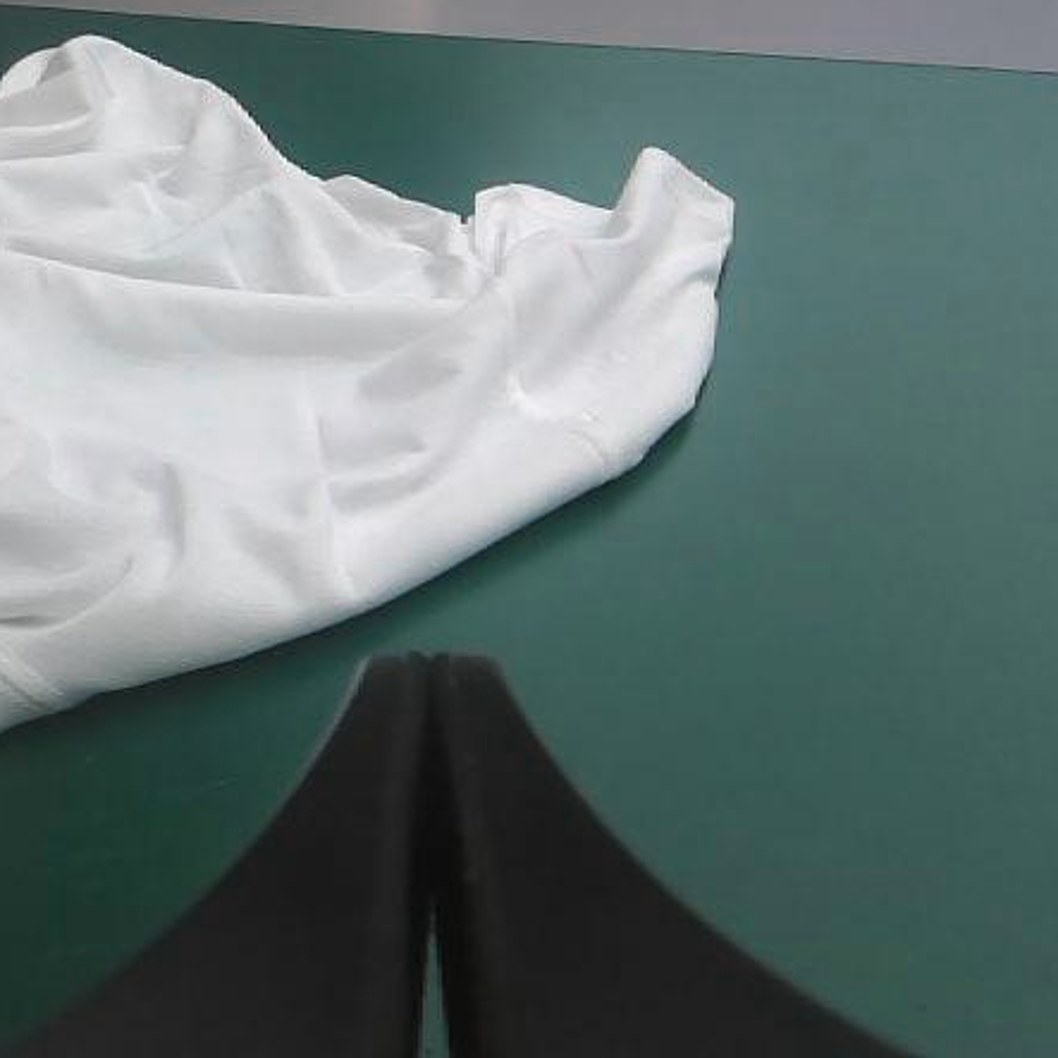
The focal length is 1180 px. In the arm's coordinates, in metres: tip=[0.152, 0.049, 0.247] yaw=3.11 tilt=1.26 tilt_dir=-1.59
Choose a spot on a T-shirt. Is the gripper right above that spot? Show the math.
T-shirt: pixel (111, 400)
Going straight down, the gripper lands: below the image
Offset right in the image ≈ -0.116 m
Offset up in the image ≈ 0.267 m
Image right, in the arm's axes = (cos(yaw), sin(yaw)) = (cos(3.11), sin(3.11)) = (-1.000, 0.032)
Image up, in the arm's axes = (-sin(yaw), cos(yaw)) = (-0.032, -1.000)
Move = offset right × image right + offset up × image up = -0.116 × (-1.000, 0.032) + 0.267 × (-0.032, -1.000) = (0.107, -0.271) m
New position = tip + move = (0.152, 0.049) + (0.107, -0.271) = (0.259, -0.222) m
Distance to move = √(0.107² + (-0.271)²) = 0.291 m
Lined up (within 0.02 m)? 0.291 ≥ 0.02, so no
